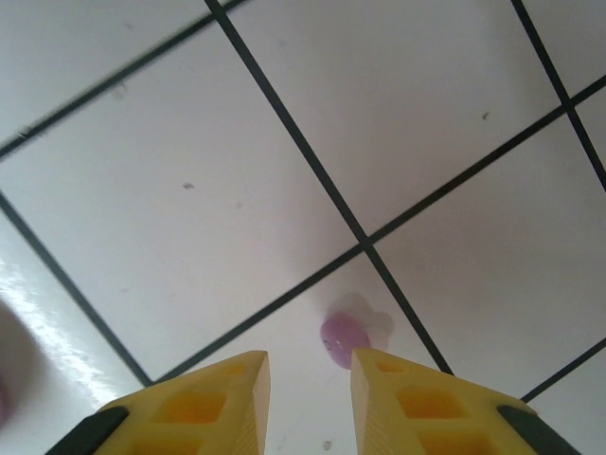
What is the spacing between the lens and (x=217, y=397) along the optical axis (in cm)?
6.9

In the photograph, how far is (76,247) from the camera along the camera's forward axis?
0.440 ft

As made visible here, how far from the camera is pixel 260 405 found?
0.08 m

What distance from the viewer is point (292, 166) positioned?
0.14m

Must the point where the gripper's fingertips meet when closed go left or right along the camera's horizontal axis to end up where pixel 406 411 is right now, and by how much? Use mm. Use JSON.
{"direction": "right", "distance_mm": 18}

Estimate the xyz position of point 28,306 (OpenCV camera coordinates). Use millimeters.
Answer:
(-99, 27, 134)

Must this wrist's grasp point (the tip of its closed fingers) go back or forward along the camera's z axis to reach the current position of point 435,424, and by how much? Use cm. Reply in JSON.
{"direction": "back", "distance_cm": 3.5}

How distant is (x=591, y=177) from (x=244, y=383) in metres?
0.16

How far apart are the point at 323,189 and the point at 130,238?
0.07 meters

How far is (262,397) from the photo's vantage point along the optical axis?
0.269 feet

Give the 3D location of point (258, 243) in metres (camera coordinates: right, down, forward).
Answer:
(-0.017, 0.004, 0.142)

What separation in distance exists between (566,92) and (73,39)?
18.7 cm

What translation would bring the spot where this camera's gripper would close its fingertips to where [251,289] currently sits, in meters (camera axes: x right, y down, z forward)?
(-0.022, -0.012, 0.050)

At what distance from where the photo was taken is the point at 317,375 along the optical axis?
151 mm

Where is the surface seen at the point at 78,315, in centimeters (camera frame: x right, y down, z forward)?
(-8.3, 3.1, 13.7)

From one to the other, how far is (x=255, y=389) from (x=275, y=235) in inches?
2.98

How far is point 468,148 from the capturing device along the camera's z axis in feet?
0.48

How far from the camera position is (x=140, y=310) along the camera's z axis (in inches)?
5.49

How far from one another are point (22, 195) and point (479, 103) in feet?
0.57

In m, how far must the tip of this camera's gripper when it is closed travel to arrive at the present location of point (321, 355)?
0.06

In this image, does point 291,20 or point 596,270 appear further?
point 596,270

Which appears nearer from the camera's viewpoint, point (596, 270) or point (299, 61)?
point (299, 61)

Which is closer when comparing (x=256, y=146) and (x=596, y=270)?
(x=256, y=146)

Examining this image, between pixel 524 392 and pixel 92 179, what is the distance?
7.74 inches

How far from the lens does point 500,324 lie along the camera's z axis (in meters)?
0.16
